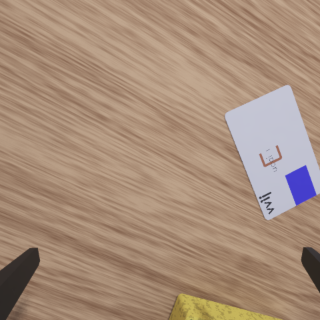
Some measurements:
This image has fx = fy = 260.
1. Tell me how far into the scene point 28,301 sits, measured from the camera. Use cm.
17.3
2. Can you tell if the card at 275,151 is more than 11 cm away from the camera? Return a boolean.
true
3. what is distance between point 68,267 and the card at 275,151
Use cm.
16.5
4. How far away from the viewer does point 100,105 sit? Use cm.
16.8
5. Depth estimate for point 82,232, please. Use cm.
17.4
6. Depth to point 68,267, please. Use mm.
175
